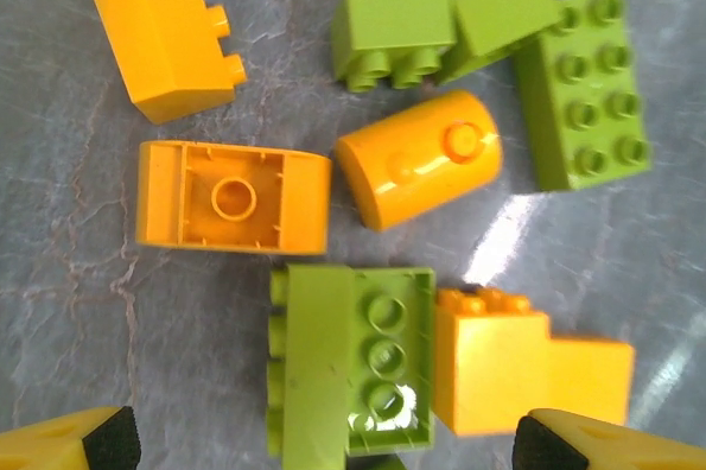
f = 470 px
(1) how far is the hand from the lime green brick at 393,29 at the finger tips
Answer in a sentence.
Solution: The separation between the fingertips and the lime green brick at 393,29 measures 11.2 cm.
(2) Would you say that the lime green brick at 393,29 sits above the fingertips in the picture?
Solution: Yes.
